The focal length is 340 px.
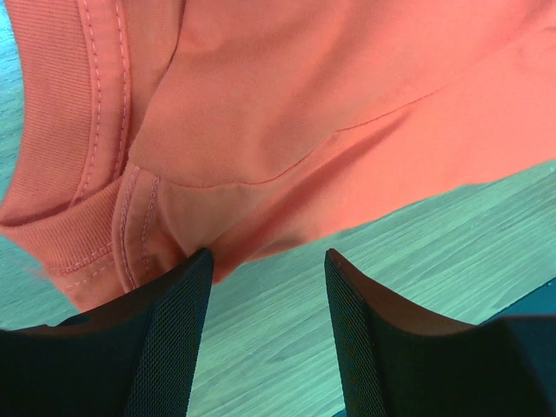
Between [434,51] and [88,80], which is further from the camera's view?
[434,51]

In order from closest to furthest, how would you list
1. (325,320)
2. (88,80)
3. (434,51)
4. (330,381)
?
1. (88,80)
2. (434,51)
3. (325,320)
4. (330,381)

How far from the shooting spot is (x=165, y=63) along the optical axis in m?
0.11

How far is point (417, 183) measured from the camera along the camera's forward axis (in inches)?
7.16

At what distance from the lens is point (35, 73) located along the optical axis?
9.8cm

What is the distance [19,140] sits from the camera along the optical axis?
104 mm

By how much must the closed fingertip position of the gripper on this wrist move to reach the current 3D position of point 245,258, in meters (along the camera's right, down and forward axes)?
(-0.010, 0.002, 0.007)

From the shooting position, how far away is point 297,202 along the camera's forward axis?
0.15 meters

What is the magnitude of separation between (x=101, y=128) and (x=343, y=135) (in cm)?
9.5

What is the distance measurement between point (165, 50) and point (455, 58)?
124 mm

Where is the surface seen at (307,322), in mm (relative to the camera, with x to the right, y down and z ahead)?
(17, 66, 205)

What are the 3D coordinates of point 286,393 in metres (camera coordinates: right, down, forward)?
(0.004, 0.124, 0.233)

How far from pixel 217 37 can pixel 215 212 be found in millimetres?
63

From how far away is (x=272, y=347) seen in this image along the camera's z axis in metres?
0.20

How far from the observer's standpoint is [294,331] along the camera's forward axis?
0.20 m

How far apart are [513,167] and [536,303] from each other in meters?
0.21

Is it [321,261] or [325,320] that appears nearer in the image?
[321,261]

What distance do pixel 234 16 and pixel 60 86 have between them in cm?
5.7

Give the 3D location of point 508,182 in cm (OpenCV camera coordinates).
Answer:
(14.9, -2.0, 22.0)

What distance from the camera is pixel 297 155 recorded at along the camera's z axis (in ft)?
0.46

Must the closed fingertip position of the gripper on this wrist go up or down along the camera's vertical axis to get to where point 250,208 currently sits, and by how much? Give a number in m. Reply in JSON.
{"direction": "up", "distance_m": 0.020}

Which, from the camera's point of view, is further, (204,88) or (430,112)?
(430,112)

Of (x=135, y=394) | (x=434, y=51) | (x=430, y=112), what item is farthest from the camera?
(x=430, y=112)

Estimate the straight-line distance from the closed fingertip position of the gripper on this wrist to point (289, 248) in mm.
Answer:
20

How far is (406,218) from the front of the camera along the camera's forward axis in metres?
0.20

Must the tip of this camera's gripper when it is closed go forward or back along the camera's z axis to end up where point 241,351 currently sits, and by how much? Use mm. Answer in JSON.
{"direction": "forward", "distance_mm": 44}

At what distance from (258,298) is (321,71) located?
0.373 ft
